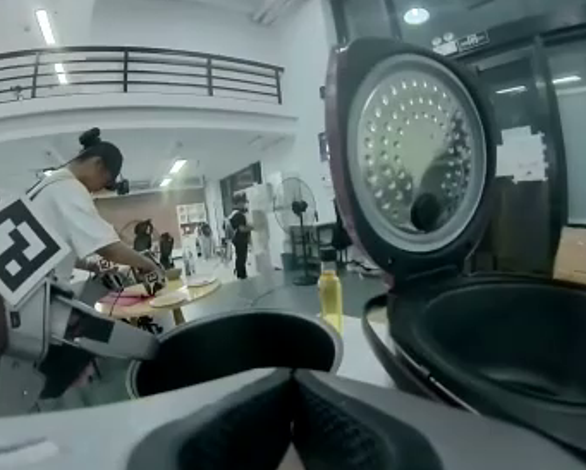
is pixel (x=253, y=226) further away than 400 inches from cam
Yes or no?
No
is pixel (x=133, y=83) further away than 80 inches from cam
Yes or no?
Yes
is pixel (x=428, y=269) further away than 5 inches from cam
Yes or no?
Yes
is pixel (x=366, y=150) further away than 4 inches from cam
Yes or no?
Yes
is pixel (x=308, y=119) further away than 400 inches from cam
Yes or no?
No
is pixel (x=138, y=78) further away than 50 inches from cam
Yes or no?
Yes
